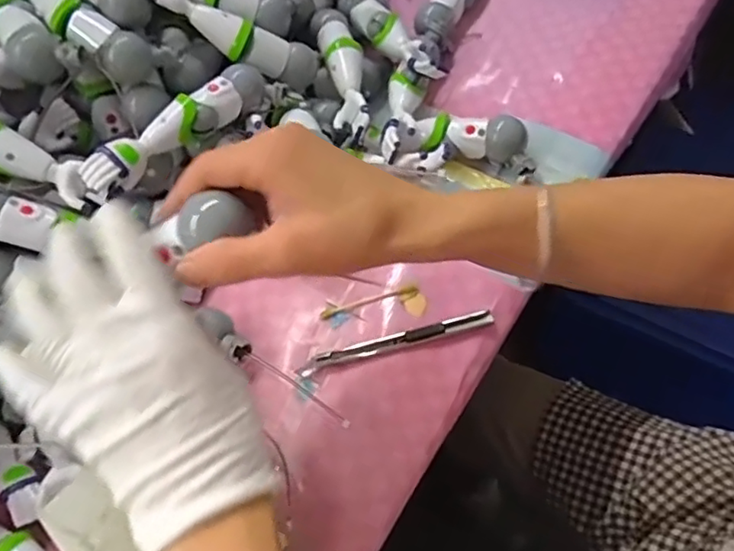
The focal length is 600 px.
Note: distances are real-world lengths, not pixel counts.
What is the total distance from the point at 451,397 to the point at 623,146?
262mm

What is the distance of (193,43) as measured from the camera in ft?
1.631

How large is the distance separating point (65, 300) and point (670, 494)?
48.4 cm

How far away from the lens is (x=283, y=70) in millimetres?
492

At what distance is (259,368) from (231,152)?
18.2cm

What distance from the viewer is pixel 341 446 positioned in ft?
1.271

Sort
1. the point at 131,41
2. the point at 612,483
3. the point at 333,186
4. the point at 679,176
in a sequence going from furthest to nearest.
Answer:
the point at 612,483
the point at 131,41
the point at 679,176
the point at 333,186

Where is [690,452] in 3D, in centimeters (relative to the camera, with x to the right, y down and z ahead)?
(27.9, 15.3, 52.0)

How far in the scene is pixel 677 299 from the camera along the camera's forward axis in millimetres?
350

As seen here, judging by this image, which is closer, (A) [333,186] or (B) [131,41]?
(A) [333,186]

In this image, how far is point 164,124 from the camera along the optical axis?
41.9 cm

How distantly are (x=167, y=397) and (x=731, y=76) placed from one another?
115.1 cm

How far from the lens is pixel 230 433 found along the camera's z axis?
261 millimetres

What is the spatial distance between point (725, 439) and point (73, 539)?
1.708ft

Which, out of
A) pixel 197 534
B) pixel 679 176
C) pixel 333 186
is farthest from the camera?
pixel 679 176

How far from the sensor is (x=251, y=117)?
0.457 m

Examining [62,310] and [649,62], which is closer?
[62,310]

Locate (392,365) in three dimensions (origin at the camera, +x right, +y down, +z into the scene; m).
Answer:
(0.017, 0.061, 0.411)

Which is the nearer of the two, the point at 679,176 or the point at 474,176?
the point at 679,176

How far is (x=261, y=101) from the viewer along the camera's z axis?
1.502 feet

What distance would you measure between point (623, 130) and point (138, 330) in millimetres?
414

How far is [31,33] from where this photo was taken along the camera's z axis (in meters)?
0.409

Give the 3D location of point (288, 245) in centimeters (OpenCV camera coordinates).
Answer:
(-3.5, -1.4, 27.0)
